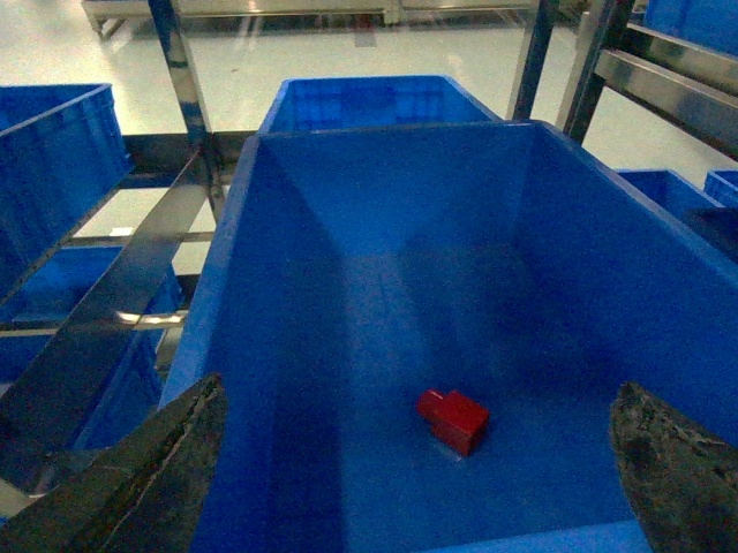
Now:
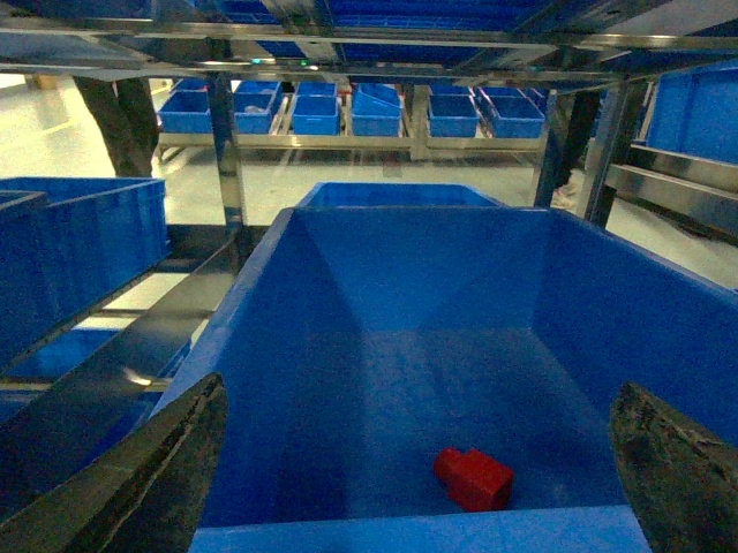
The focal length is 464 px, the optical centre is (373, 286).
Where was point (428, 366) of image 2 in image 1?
[410, 294]
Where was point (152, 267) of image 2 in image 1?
[117, 186]
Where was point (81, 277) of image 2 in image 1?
[41, 213]
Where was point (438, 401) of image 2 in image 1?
[420, 332]
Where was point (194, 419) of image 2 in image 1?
on the gripper
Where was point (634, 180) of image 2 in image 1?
[625, 70]
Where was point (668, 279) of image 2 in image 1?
[648, 223]
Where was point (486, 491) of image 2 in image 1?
[465, 432]
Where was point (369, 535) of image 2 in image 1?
out of view
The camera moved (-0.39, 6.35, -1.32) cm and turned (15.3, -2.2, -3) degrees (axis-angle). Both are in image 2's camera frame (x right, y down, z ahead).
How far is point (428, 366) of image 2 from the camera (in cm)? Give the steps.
In image 1: (410, 294)
Lens distortion: small
Corrected for the turn = (410, 294) rotated by (-15.3, 2.2, 3) degrees = (426, 424)
Disparity in y = 424 - 366 = 58 px
Pixels from centre = 424 - 286 = 138 px
Depth = (focal length * move down - pixels from centre * move ahead) / disparity = (464 * 6.35 - 138 * (-1.32)) / 58 = (2946.4 - (-182.16)) / 58 = 3128.56 / 58 = 53.9 cm
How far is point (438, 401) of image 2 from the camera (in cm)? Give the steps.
In image 1: (420, 332)
Lens distortion: small
Corrected for the turn = (420, 332) rotated by (-15.3, 2.2, 3) degrees = (436, 467)
Disparity in y = 467 - 401 = 66 px
Pixels from centre = 467 - 286 = 181 px
Depth = (focal length * move down - pixels from centre * move ahead) / disparity = (464 * 6.35 - 181 * (-1.32)) / 66 = (2946.4 - (-238.92)) / 66 = 3185.32 / 66 = 48.3 cm
